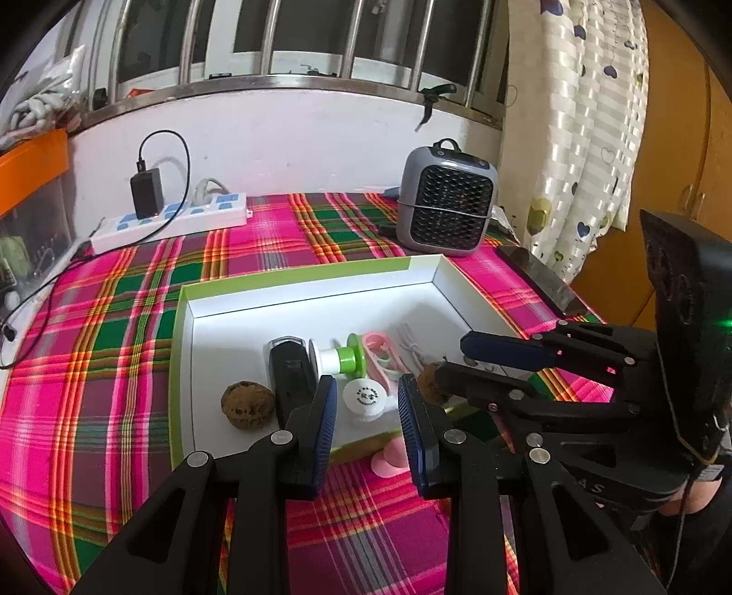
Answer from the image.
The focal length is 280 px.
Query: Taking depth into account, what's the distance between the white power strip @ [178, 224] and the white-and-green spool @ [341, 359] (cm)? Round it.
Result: ~31 centimetres.
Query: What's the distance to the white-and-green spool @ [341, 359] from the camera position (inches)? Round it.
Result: ~7 inches.
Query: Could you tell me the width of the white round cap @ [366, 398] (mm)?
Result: ~28 millimetres.
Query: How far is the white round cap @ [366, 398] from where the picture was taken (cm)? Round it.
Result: ~16 centimetres.
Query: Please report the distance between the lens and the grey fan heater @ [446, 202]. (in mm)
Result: ~301 millimetres.
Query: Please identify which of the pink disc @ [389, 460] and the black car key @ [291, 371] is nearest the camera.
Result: The pink disc.
